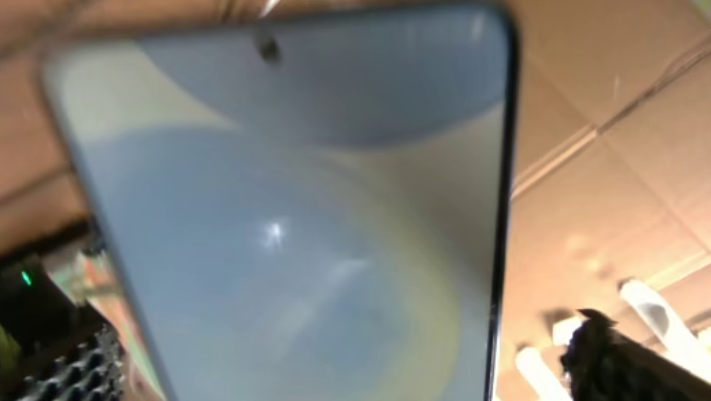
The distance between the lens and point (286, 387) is 0.10 m.
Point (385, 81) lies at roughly 0.07 m from the camera.
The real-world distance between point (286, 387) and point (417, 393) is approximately 0.03 m.
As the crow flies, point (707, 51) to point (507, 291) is 0.55 m.
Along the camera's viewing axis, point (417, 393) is 0.10 m out.
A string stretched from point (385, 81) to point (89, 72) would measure 0.05 m.
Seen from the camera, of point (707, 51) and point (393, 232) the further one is point (707, 51).
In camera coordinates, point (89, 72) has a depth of 0.07 m.
